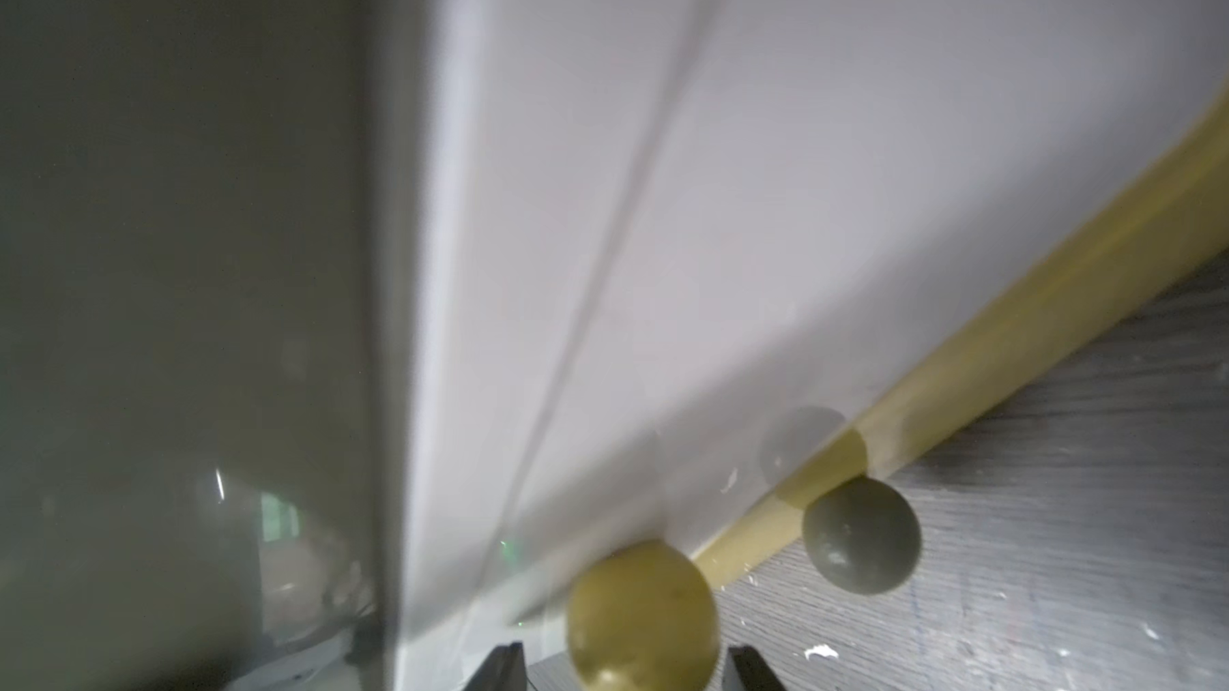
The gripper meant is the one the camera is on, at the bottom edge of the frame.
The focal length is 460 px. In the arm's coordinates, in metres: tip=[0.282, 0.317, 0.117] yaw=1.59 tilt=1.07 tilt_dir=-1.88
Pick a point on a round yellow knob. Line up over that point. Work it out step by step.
Round yellow knob: pixel (643, 616)
Going straight down, the gripper lands at: (637, 666)
Error right in the picture ≈ 0.004 m
Error up in the picture ≈ 0.013 m
Picture right, in the arm's axes = (cos(yaw), sin(yaw)) = (cos(1.59), sin(1.59)) = (-0.019, 1.000)
Picture up, in the arm's axes = (-sin(yaw), cos(yaw)) = (-1.000, -0.019)
Move = error right × picture right + error up × picture up = 0.004 × (-0.019, 1.000) + 0.013 × (-1.000, -0.019) = (-0.013, 0.004) m
New position = tip + move = (0.282, 0.317) + (-0.013, 0.004) = (0.269, 0.321) m
Length of the move = √((-0.013)² + 0.004²) = 0.014 m
Already lined up (within 0.02 m)? 0.014 < 0.02, so yes
